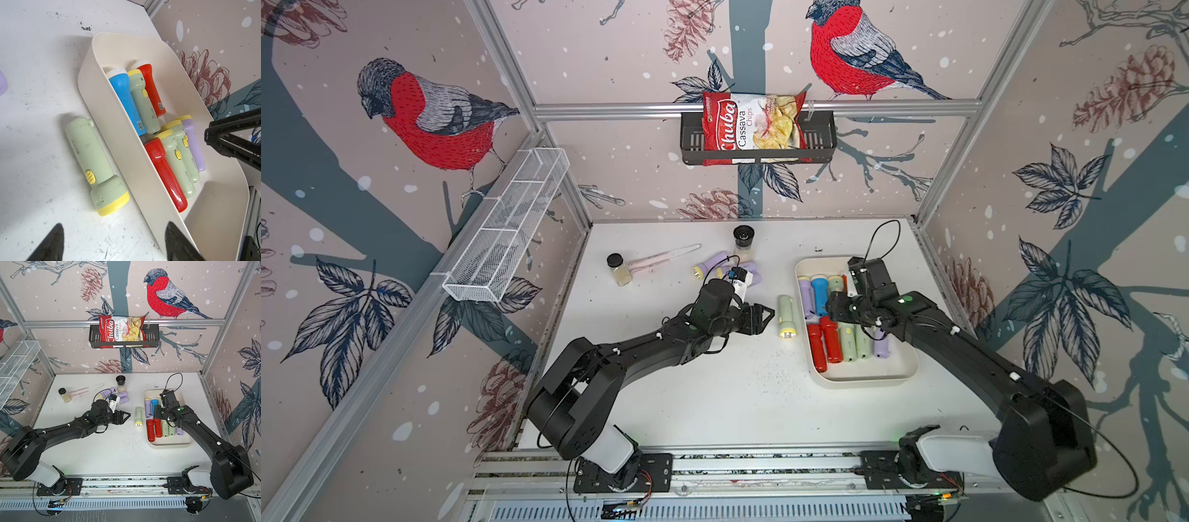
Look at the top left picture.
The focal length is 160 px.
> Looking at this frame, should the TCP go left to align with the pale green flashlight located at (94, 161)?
Yes.
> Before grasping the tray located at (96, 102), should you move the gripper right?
No.
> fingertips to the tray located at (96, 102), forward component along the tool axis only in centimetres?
17 cm.
